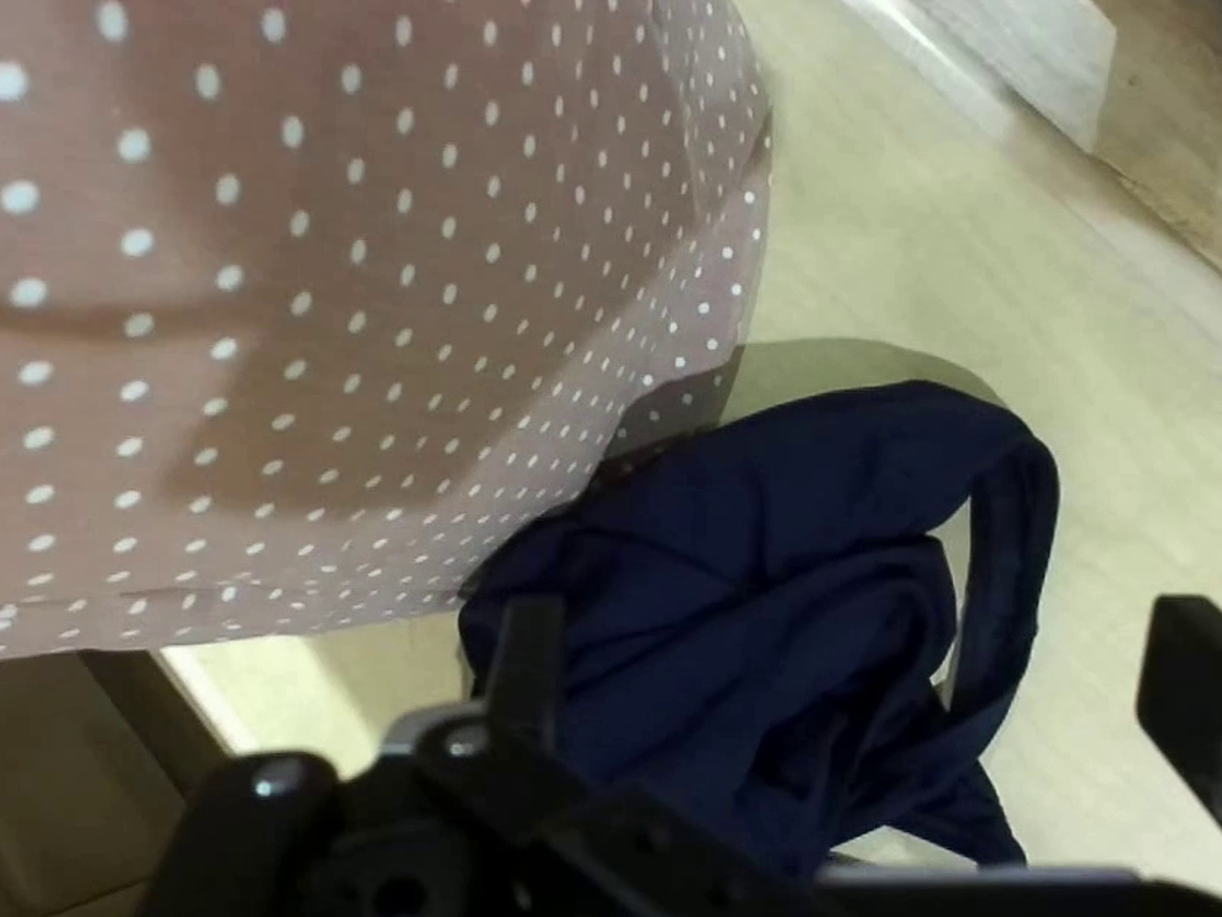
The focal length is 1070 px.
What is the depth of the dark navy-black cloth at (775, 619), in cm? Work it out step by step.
True size: about 22.7 cm
Opposite edges: (476, 590), (1031, 645)
Apparent size = sqrt((1031 - 476)^2 + (645 - 590)^2) = 558 px
Distance = focal length * true size / apparent size = 1070 * 22.7 / 558 = 43.5 cm
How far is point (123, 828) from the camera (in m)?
0.886
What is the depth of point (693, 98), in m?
0.356
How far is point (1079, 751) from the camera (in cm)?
44.9
